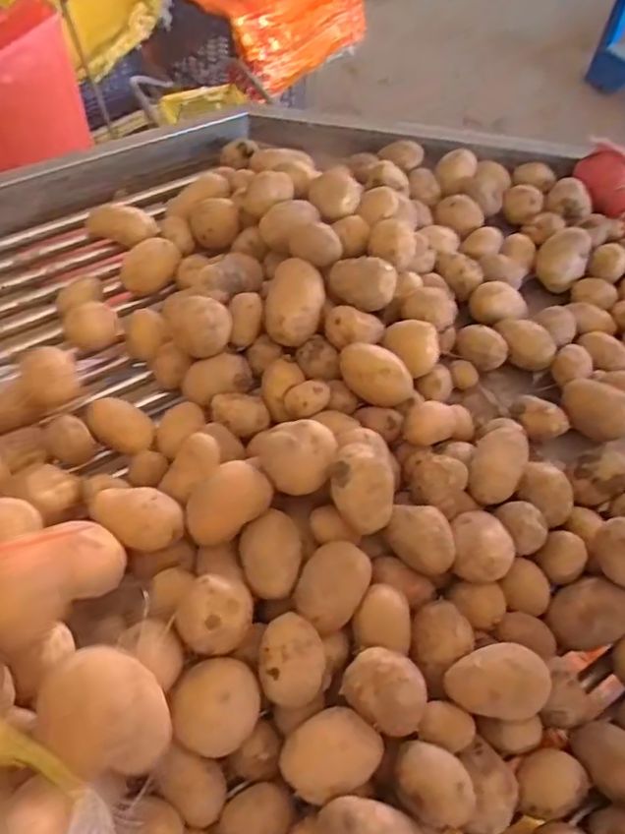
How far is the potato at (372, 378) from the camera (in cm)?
63.6
